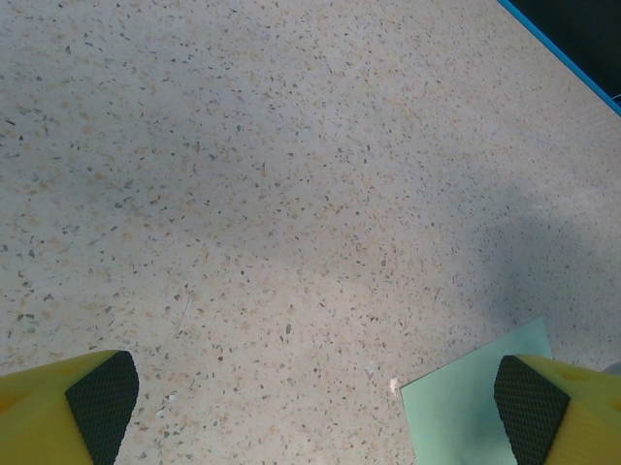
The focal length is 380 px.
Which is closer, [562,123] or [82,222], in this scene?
[82,222]

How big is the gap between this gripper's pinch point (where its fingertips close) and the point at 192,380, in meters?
0.11

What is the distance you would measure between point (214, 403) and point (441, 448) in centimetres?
16.7

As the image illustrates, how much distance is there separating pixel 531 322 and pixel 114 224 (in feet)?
1.13

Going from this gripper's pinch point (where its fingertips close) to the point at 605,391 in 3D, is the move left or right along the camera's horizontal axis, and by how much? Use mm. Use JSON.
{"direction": "right", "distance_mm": 53}

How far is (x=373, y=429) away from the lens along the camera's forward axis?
0.23m

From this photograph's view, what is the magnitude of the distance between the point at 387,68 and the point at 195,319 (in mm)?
242

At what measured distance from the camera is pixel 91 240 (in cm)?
17.2

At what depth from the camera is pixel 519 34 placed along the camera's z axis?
441mm

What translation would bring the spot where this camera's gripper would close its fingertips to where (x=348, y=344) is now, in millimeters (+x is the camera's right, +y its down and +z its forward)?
(22, 35, 140)

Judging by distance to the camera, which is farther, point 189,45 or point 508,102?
point 508,102

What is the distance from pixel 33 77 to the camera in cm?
17.2

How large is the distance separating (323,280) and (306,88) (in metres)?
0.13

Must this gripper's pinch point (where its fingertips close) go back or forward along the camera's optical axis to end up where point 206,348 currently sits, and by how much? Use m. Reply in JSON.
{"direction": "forward", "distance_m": 0.096}

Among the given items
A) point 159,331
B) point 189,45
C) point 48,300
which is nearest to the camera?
point 48,300

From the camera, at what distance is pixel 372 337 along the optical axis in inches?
9.59

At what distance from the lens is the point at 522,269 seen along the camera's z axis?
348 millimetres

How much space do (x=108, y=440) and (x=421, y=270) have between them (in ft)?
0.77

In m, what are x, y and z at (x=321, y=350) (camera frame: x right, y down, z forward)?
(0.007, 0.070, 0.223)

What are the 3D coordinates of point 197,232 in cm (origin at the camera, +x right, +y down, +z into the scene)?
(-5.9, 0.0, 19.8)

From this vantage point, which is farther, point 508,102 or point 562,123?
point 562,123

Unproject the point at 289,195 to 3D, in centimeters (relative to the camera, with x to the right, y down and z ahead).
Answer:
(-1.3, -2.3, 23.2)

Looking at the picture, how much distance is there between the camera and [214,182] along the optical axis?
20.8 centimetres

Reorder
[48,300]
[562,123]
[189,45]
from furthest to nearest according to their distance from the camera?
[562,123], [189,45], [48,300]

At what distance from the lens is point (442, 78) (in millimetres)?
342

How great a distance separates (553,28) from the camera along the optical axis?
1.638 feet

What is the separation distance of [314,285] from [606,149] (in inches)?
20.27
